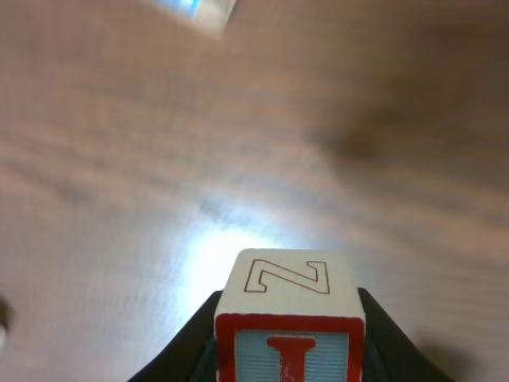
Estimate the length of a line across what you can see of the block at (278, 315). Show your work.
Real size ≈ 3.0 cm
Edges: (214, 315), (364, 315)
Size in the image = 364 − 214 = 150 px
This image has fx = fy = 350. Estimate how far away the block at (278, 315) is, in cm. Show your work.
Distance from the camera = focal length × real size ÷ size in the image = 350 × 3.0 ÷ 150 = 7.0 cm
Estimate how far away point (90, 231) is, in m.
0.182
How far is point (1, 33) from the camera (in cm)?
17.0
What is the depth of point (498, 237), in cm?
14.7
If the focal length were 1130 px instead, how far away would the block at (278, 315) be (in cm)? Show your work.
Distance from the camera = focal length × real size ÷ size in the image = 1130 × 3.0 ÷ 150 = 22.6 cm
